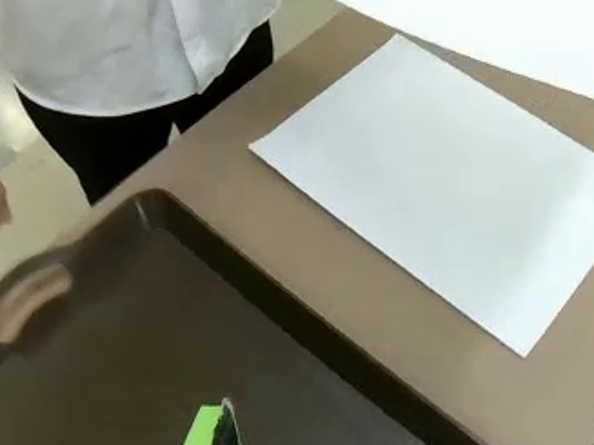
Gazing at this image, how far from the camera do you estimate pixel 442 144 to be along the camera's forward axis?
1.902 ft

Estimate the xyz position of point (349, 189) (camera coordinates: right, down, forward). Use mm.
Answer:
(45, -28, 558)

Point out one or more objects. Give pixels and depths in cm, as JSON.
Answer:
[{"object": "dark brown handled tray", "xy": [166, 358], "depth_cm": 47.8}]

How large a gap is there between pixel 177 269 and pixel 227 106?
182 millimetres

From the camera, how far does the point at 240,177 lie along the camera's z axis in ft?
1.876

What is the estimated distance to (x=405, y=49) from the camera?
2.142 feet

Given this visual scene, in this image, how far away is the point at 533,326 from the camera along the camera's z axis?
478mm

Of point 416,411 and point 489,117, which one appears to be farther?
point 489,117

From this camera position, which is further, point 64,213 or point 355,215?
point 64,213

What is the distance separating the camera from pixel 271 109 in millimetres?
615

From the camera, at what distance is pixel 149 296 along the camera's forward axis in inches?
20.02

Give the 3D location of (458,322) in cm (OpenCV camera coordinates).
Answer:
(12.2, 7.7, 48.5)

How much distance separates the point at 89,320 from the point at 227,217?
0.470 ft

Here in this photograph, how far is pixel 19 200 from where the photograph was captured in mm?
1681

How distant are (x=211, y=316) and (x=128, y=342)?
0.068m

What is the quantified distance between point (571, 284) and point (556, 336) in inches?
1.98

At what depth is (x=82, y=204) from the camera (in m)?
1.660

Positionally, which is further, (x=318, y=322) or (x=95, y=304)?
(x=95, y=304)
